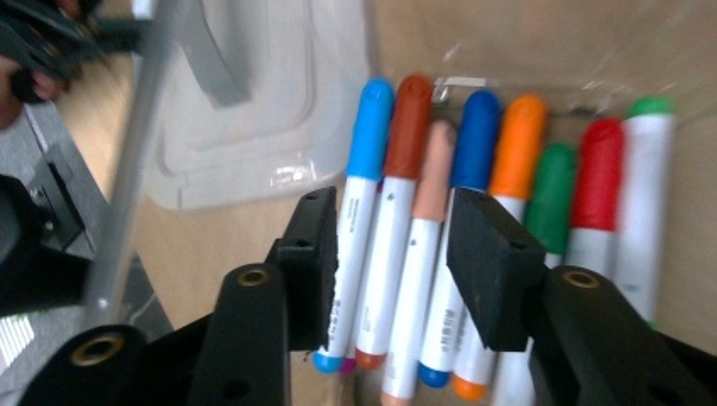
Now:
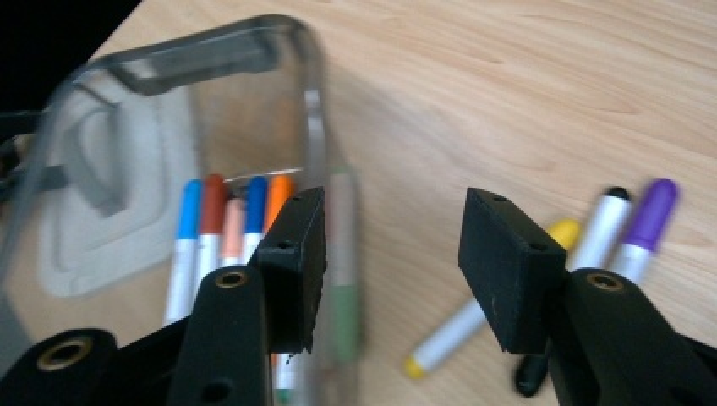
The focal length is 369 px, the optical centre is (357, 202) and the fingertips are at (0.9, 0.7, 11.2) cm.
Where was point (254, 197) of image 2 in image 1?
[476, 127]
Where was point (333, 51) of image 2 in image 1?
out of view
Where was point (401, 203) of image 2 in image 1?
out of view
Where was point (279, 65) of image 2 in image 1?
out of view
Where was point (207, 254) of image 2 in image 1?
[394, 209]
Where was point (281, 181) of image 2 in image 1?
[527, 108]
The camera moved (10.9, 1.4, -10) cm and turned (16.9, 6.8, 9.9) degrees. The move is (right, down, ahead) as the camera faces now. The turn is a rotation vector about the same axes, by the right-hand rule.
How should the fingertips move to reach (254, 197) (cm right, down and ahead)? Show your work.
Same point in image 1: (476, 127)
Lens distortion: small
Without the rotation = (476, 127) rotated by (-16.9, -6.8, -9.9) degrees = (422, 222)
Disparity in x = 422 - 254 = 168 px
Pixels from centre = 422 - 357 = 65 px
Depth = (focal length * move right - pixels from centre * move ahead) / disparity = (369 * 10.9 - 65 * (-10)) / 168 = (4022.1 - (-650)) / 168 = 4672.1 / 168 = 27.8 cm
Right of the camera = (x - centre x) * depth / focal length = (254 - 357) * 27.8 / 369 = -7.8 cm
Down from the camera = (y - centre y) * depth / focal length = (197 - 202) * 27.8 / 369 = -0.4 cm
Offset = (right, down, depth) - fingertips = (-7.8, -0.4, 27.8) - (0.9, 0.7, 11.2) = (-8.7, -1.1, 16.6) cm
Between the fingers? no
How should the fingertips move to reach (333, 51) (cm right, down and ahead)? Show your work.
Same point in image 1: out of view, so can't triangulate
Depth ≈ 33.1 cm
Right of the camera = (x - centre x) * depth / focal length = (333 - 357) * 33.1 / 369 = -2.2 cm
Down from the camera = (y - centre y) * depth / focal length = (51 - 202) * 33.1 / 369 = -13.5 cm
Offset = (right, down, depth) - fingertips = (-2.2, -13.5, 33.1) - (0.9, 0.7, 11.2) = (-3.1, -14.2, 21.9) cm
Between the fingers? no
